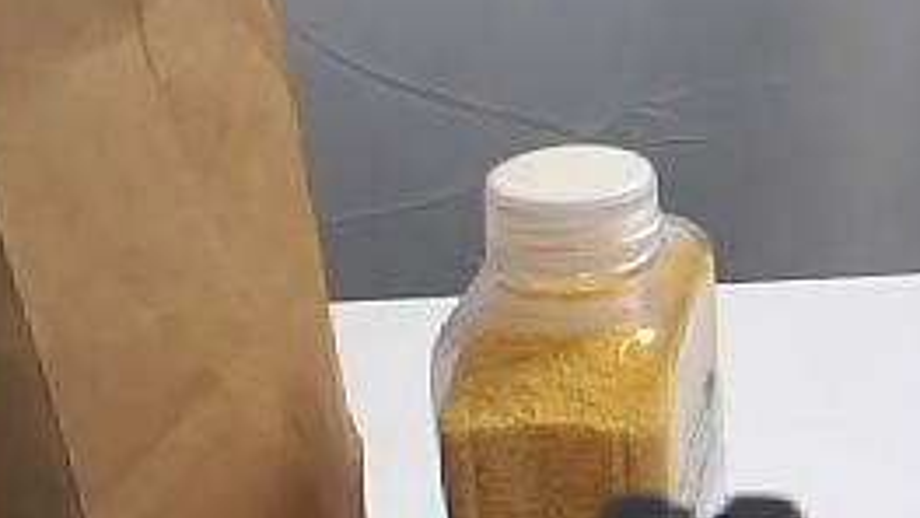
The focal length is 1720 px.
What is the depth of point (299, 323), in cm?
40.0
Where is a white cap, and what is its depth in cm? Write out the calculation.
Location: (575, 211)
Edge pixels: (487, 213), (659, 213)
Size in the image = 659 − 487 = 172 px
True size ≈ 3.9 cm
Distance = focal length × true size / size in the image = 1720 × 3.9 / 172 = 39.0 cm
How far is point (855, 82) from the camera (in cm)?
100.2
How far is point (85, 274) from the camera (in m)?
0.309
